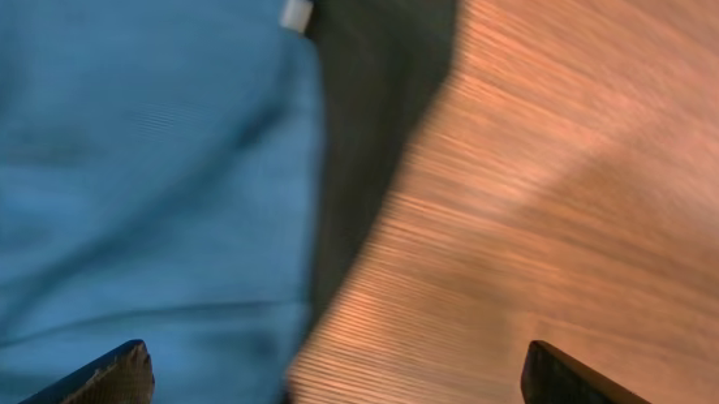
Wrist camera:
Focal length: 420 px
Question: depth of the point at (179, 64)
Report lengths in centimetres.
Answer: Approximately 14.1 cm.

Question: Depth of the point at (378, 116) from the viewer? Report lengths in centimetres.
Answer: It's roughly 17.7 cm from the lens.

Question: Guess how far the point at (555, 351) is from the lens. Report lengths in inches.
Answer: It's 3.4 in away.

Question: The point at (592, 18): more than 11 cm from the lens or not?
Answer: yes

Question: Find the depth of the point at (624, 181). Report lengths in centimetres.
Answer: The depth is 25.3 cm.

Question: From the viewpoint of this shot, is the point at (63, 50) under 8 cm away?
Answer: no

